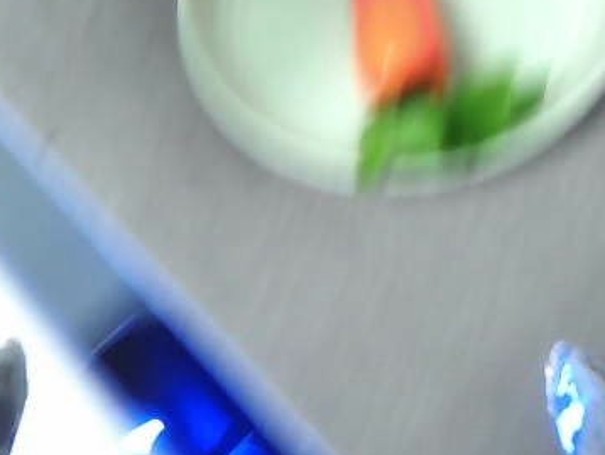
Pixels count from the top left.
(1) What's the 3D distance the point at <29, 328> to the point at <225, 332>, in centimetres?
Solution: 9.1 cm
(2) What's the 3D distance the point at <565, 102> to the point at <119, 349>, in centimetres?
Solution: 21.4 cm
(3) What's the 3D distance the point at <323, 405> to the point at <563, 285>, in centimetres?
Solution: 10.7 cm
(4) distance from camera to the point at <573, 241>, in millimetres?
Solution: 309 mm
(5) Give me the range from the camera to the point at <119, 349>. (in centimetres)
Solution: 33.1 cm
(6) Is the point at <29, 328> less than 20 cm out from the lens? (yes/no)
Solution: no
